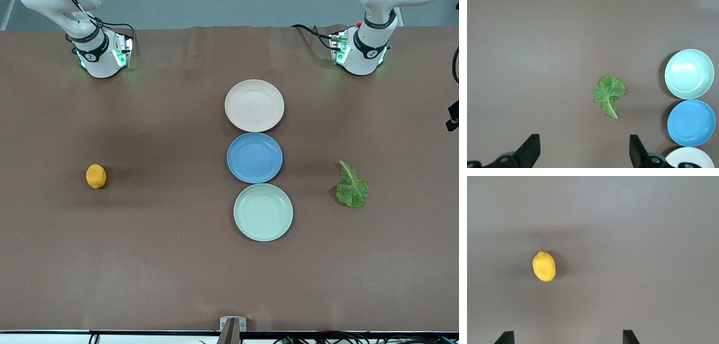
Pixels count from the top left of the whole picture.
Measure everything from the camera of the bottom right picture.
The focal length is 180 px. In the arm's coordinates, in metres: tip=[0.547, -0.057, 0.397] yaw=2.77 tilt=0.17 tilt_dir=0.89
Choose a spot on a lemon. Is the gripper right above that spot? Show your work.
Lemon: at (544, 266)
Going straight down, the gripper lands at: (582, 249)
Gap right in the image ≈ -0.105 m
Gap up in the image ≈ -0.038 m
Image right, in the arm's axes = (cos(yaw), sin(yaw)) = (cos(2.77), sin(2.77)) = (-0.932, 0.363)
Image up, in the arm's axes = (-sin(yaw), cos(yaw)) = (-0.363, -0.932)
Move = gap right × image right + gap up × image up = -0.105 × (-0.932, 0.363) + (-0.038) × (-0.363, -0.932) = (0.112, -0.003) m
New position = tip + move = (0.547, -0.057) + (0.112, -0.003) = (0.659, -0.060) m
Length of the move = √(0.112² + (-0.003)²) = 0.112 m
Lined up (within 0.02 m)? 0.112 ≥ 0.02, so no
